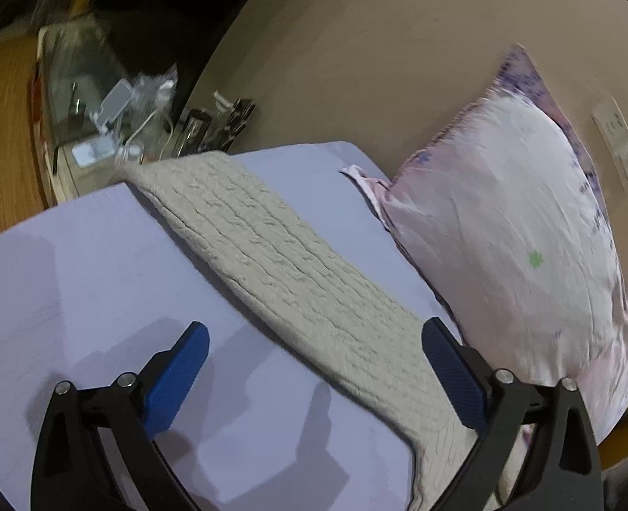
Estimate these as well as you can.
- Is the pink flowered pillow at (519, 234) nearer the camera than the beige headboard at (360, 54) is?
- Yes.
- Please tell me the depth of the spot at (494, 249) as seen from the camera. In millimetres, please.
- I'd estimate 257 mm.
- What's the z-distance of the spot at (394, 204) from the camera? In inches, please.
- It's 12.4 in away.
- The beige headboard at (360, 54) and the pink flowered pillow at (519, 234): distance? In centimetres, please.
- It comes to 41.0 cm.
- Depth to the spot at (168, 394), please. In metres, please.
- The depth is 0.070 m.
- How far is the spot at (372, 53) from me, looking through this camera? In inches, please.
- Close to 14.7 in.
